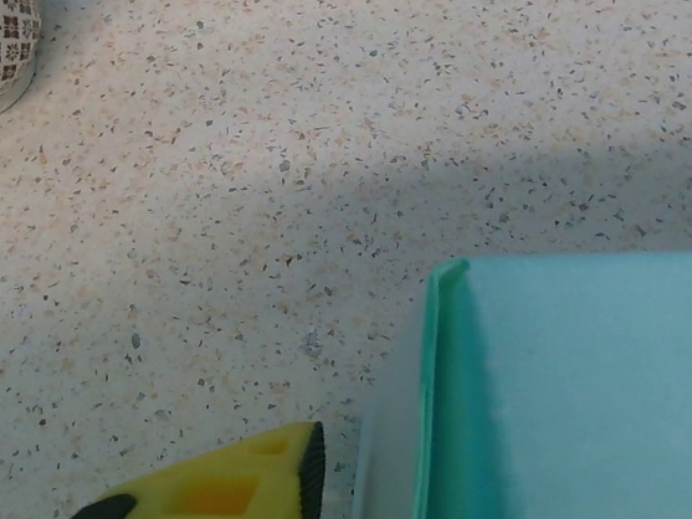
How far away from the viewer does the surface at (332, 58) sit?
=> About 206 mm from the camera.
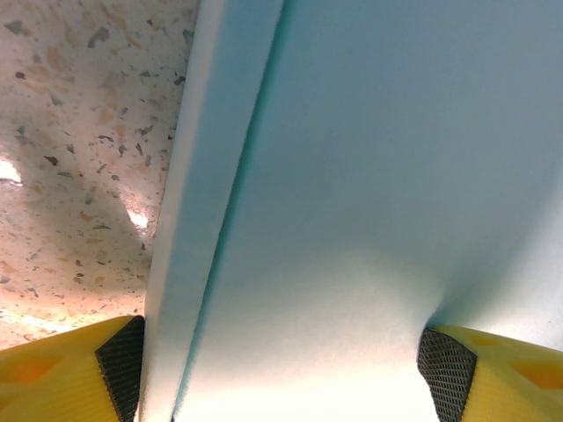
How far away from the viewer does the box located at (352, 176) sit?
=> About 68 mm from the camera.
